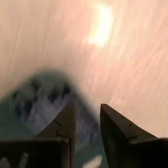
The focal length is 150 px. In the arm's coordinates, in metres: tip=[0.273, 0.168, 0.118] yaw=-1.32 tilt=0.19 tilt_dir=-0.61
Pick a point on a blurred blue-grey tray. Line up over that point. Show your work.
Blurred blue-grey tray: at (38, 105)
Going straight down, the gripper lands at: (72, 82)
Offset right in the picture ≈ -0.046 m
Offset up in the picture ≈ -0.032 m
Picture right, in the arm's axes = (cos(yaw), sin(yaw)) = (cos(-1.32), sin(-1.32)) = (0.248, -0.969)
Picture up, in the arm's axes = (-sin(yaw), cos(yaw)) = (0.969, 0.248)
Move = offset right × picture right + offset up × picture up = -0.046 × (0.248, -0.969) + (-0.032) × (0.969, 0.248) = (-0.042, 0.037) m
New position = tip + move = (0.273, 0.168) + (-0.042, 0.037) = (0.231, 0.205) m
Length of the move = √((-0.042)² + 0.037²) = 0.056 m
Lined up before moving (within 0.02 m)? 0.056 ≥ 0.02, so no
